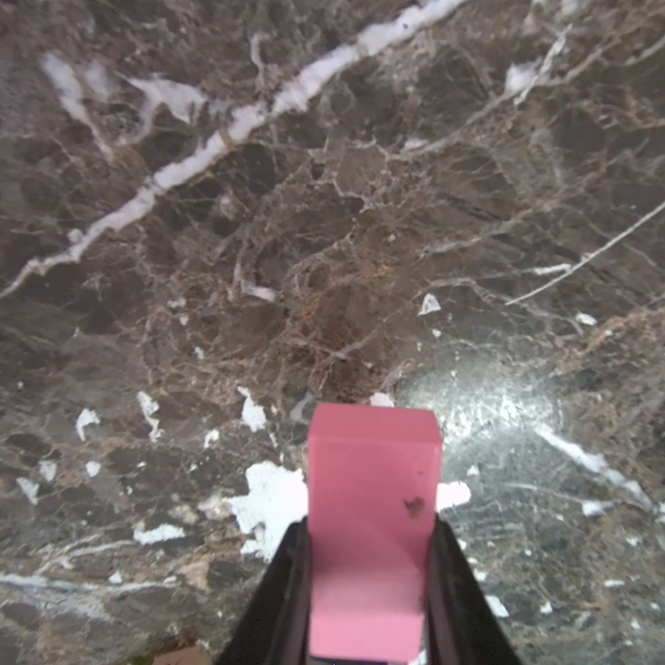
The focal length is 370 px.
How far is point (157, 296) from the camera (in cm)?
12.1
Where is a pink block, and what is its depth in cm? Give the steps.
Location: (375, 451)
Edge pixels: (308, 530), (430, 537)
Size in pixels = sqrt((430 - 308)**2 + (537 - 530)**2) = 122 px
Actual size ~ 2.7 cm
Depth = focal length * actual size / size in pixels = 370 * 2.7 / 122 = 8.2 cm
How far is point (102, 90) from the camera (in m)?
0.104
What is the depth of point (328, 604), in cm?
8.8
